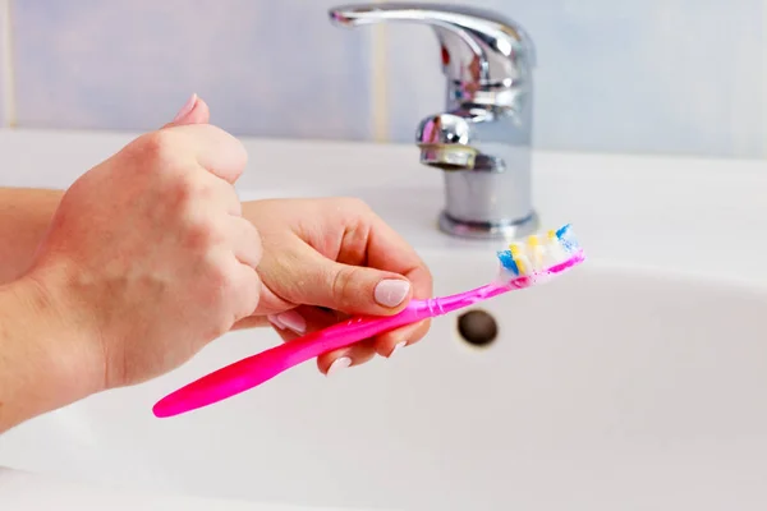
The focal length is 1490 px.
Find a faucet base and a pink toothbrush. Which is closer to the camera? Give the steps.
Faucet base: at (490, 228), depth ≈ 75.6 cm
Pink toothbrush: at (359, 328), depth ≈ 61.0 cm
Depths: 61.0 < 75.6
Answer: pink toothbrush
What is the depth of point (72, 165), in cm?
84.5
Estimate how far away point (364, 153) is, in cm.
84.8
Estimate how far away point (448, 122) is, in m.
0.706
